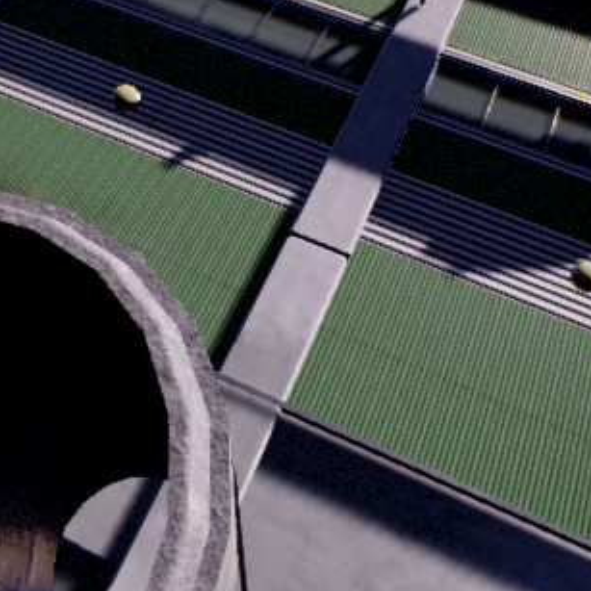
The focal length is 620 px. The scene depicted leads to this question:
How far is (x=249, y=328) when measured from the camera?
8.63m

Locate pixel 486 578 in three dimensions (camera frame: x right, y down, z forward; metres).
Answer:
(2.30, 3.41, 7.74)

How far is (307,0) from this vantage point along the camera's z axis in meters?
11.9

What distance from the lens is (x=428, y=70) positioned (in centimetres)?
1101

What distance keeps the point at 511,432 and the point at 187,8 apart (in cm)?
951

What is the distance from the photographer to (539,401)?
8765 mm

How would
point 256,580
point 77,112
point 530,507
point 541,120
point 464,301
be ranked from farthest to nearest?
point 541,120
point 77,112
point 464,301
point 530,507
point 256,580

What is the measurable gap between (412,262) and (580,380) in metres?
2.86

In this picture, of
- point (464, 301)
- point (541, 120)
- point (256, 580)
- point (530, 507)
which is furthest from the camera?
point (541, 120)

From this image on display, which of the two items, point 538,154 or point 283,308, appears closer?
point 283,308

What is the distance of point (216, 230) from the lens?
9.50 metres

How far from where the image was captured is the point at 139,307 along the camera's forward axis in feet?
6.29

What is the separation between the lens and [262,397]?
8.18 m

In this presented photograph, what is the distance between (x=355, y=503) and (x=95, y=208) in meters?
5.78

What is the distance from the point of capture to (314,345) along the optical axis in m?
8.83

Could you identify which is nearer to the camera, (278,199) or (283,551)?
(283,551)

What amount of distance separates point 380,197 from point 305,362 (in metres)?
3.11

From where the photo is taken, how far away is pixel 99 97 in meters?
10.4

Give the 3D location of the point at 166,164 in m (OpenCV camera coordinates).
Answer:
(-2.13, -2.17, 9.95)

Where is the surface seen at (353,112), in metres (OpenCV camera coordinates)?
(0.97, -3.15, 10.46)

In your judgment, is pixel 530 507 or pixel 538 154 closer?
pixel 530 507

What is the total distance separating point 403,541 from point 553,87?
332 inches

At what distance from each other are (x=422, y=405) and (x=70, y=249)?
7.25m
